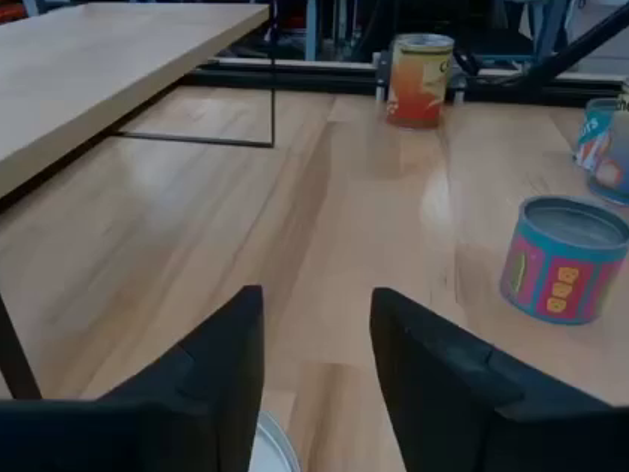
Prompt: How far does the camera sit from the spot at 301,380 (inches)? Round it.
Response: About 11 in.

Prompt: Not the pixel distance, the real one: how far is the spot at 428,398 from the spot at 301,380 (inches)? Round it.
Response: About 8 in.

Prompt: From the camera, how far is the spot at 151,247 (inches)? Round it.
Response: About 15 in.

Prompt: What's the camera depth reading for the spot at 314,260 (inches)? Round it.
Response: About 14 in.

